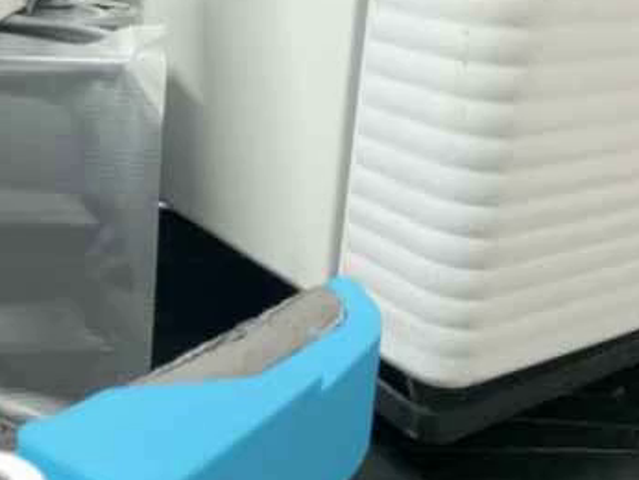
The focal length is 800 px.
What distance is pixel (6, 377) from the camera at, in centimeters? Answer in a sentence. From the look of it, pixel (6, 377) is 20.4 cm from the camera.
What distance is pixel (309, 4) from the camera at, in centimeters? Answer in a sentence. From the look of it, pixel (309, 4) is 19.7 cm from the camera.
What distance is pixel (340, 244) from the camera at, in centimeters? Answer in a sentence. From the look of it, pixel (340, 244) is 20.5 cm from the camera.
